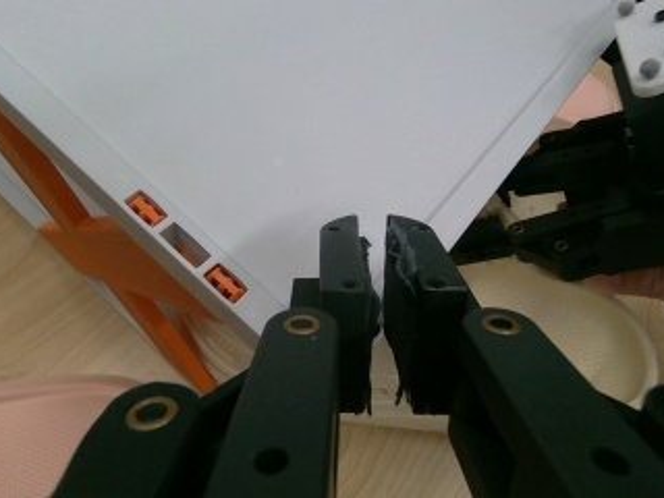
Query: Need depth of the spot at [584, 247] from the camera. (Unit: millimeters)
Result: 186
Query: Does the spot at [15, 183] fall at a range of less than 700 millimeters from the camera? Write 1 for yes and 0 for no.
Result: 1
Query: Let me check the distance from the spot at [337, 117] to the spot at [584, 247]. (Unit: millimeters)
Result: 120
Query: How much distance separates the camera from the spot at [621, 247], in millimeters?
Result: 182
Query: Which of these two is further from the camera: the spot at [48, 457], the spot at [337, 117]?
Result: spot at [48, 457]
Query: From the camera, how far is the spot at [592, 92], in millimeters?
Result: 416
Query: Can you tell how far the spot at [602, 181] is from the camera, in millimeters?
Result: 222
